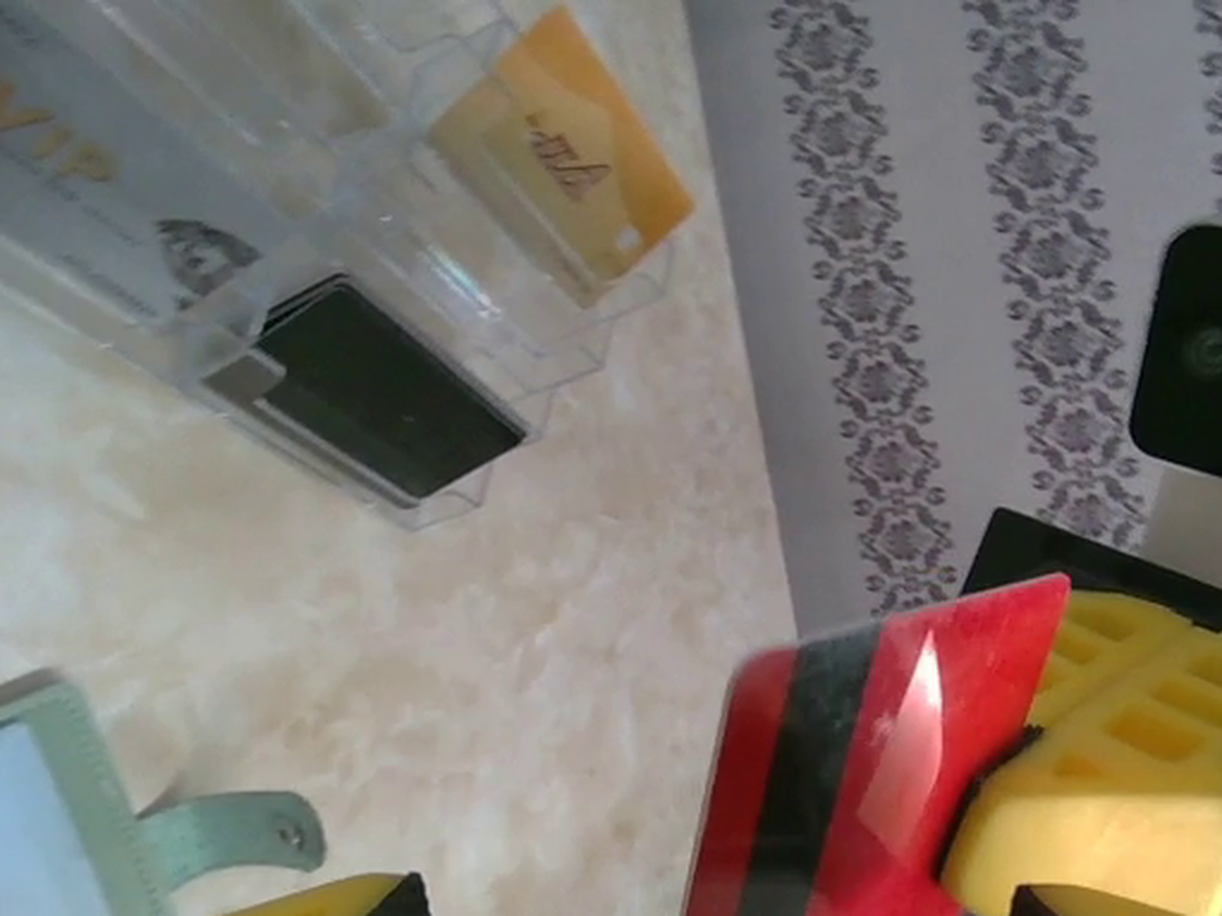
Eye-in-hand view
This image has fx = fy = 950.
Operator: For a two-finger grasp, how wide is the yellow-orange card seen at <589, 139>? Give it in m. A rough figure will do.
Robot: roughly 0.05 meters
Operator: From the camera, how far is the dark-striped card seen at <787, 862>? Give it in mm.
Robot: roughly 90 millimeters
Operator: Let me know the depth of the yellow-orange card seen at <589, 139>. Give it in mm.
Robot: roughly 292 millimeters
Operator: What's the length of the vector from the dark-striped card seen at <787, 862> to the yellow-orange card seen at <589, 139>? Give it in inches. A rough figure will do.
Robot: roughly 10 inches
